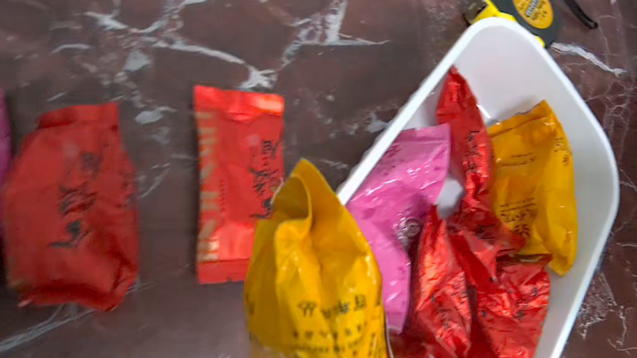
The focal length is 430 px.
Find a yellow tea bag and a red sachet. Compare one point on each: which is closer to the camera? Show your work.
Yellow tea bag: at (313, 286), depth ≈ 8.3 cm
Red sachet: at (69, 188), depth ≈ 19.4 cm
Depths: 8.3 < 19.4
Closer: yellow tea bag
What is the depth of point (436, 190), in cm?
25.9
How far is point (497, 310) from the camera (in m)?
0.274
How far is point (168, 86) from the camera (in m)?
0.252
